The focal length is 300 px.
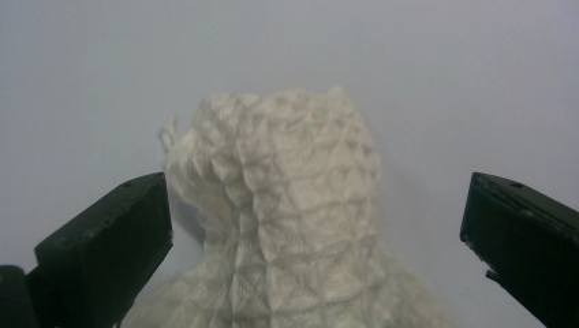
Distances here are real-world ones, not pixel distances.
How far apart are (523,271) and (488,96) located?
175mm

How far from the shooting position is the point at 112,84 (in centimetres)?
19.0

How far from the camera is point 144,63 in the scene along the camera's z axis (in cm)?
20.0

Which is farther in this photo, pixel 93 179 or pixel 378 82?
pixel 378 82

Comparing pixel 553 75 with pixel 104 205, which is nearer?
pixel 104 205

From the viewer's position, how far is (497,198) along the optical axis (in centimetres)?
7.3

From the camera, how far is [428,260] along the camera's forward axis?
0.472 feet

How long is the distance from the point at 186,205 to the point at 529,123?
21.9 cm

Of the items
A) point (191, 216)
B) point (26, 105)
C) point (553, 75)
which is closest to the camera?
point (191, 216)

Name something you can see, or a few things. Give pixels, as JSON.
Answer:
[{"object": "cloth", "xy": [294, 219]}]

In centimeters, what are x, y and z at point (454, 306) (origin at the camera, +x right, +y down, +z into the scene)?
(7.5, 6.5, 13.4)

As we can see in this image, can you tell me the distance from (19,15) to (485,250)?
31.9 cm

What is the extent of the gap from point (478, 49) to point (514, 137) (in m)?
0.084

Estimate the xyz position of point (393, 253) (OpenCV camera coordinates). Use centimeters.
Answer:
(5.1, 4.4, 14.4)

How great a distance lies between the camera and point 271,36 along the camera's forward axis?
0.728 ft

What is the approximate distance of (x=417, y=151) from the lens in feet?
0.580

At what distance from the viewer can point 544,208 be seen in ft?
0.213

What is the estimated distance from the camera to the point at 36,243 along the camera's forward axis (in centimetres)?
13.7
